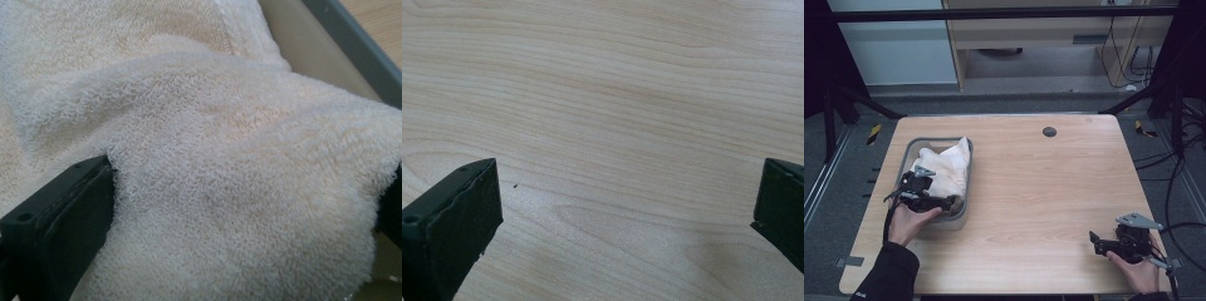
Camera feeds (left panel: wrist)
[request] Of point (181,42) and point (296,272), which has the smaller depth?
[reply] Point (296,272).
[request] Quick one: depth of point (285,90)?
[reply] ~9.0 cm.
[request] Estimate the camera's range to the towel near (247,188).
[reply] ~7.7 cm.
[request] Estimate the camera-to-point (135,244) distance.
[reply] ~8.5 cm.
